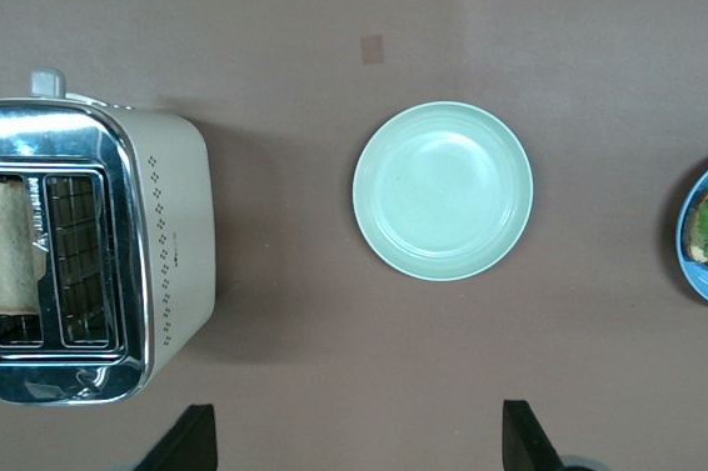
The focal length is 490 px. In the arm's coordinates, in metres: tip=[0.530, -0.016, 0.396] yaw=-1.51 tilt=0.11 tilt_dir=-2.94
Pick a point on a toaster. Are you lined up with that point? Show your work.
Toaster: at (101, 209)
Spot straight below the gripper: (378, 217)
Gap right in the image ~ -0.210 m
Gap up in the image ~ 0.042 m
Image right, in the arm's axes = (cos(yaw), sin(yaw)) = (cos(-1.51), sin(-1.51)) = (0.061, -0.998)
Image up, in the arm's axes = (-sin(yaw), cos(yaw)) = (0.998, 0.061)
Move = gap right * image right + gap up * image up = -0.210 * (0.061, -0.998) + 0.042 * (0.998, 0.061) = (0.029, 0.212) m
New position = tip + move = (0.530, -0.016) + (0.029, 0.212) = (0.559, 0.196) m
Length of the move = sqrt(0.029**2 + 0.212**2) = 0.214 m
Lined up (within 0.02 m)? 0.214 >= 0.02, so no
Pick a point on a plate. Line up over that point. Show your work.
Plate: at (443, 181)
Spot straight below the gripper: (378, 217)
Gap right in the image ~ 0.074 m
Gap up in the image ~ 0.038 m
Image right, in the arm's axes = (cos(yaw), sin(yaw)) = (cos(-1.51), sin(-1.51)) = (0.061, -0.998)
Image up, in the arm's axes = (-sin(yaw), cos(yaw)) = (0.998, 0.061)
Move = gap right * image right + gap up * image up = 0.074 * (0.061, -0.998) + 0.038 * (0.998, 0.061) = (0.042, -0.072) m
New position = tip + move = (0.530, -0.016) + (0.042, -0.072) = (0.572, -0.088) m
Length of the move = sqrt(0.042**2 + (-0.072)**2) = 0.083 m
Lined up before moving (within 0.02 m)? 0.083 >= 0.02, so no
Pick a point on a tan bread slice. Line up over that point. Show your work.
Tan bread slice: at (15, 261)
Spot straight below the gripper: (378, 217)
Gap right in the image ~ -0.280 m
Gap up in the image ~ 0.003 m
Image right, in the arm's axes = (cos(yaw), sin(yaw)) = (cos(-1.51), sin(-1.51)) = (0.061, -0.998)
Image up, in the arm's axes = (-sin(yaw), cos(yaw)) = (0.998, 0.061)
Move = gap right * image right + gap up * image up = -0.280 * (0.061, -0.998) + 0.003 * (0.998, 0.061) = (-0.014, 0.280) m
New position = tip + move = (0.530, -0.016) + (-0.014, 0.280) = (0.516, 0.264) m
Length of the move = sqrt((-0.014)**2 + 0.280**2) = 0.280 m
Lined up before moving (within 0.02 m)? 0.280 >= 0.02, so no
